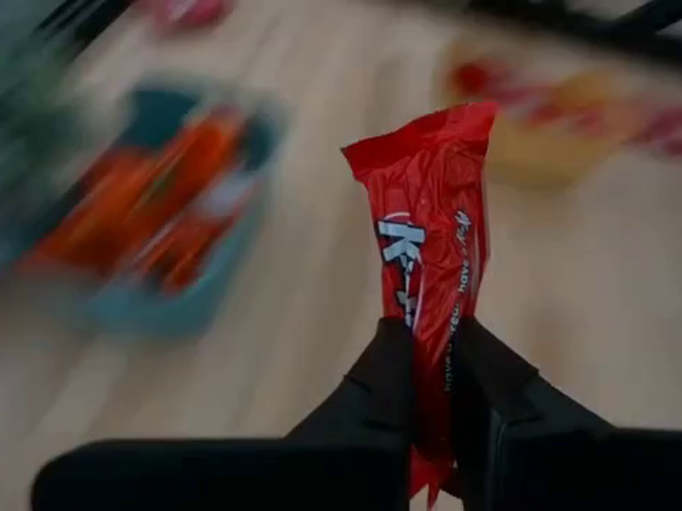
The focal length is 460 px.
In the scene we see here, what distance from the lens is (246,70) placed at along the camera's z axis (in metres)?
0.409

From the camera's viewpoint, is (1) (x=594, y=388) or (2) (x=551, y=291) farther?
(2) (x=551, y=291)

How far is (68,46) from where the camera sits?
0.388 m

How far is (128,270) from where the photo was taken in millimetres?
243

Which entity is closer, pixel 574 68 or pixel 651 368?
pixel 651 368

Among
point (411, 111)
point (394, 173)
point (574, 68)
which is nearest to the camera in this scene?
point (394, 173)

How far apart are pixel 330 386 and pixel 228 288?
86 millimetres

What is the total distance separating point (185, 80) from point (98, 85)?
0.213ft

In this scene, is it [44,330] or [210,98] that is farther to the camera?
[210,98]

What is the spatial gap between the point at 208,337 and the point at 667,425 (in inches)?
11.06

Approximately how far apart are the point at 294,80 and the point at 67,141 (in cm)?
22.0

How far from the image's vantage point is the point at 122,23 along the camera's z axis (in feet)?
1.397

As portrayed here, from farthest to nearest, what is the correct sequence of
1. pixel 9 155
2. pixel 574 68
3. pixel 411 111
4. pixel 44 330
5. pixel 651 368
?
pixel 574 68 > pixel 411 111 > pixel 651 368 > pixel 44 330 > pixel 9 155

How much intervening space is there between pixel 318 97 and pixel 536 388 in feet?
1.216

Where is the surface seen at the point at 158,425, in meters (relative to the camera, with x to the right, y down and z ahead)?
(-0.092, 0.086, 0.238)

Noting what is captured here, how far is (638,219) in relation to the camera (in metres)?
0.363

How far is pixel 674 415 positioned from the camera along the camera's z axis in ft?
0.883

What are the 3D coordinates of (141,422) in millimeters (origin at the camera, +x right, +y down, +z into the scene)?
(-101, 85, 238)

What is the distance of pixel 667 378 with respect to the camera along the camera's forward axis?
283 millimetres

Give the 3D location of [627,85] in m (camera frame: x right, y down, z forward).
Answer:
(0.311, -0.185, 0.478)

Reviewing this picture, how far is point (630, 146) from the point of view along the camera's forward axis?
0.417m

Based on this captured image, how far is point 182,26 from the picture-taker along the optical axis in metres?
0.434
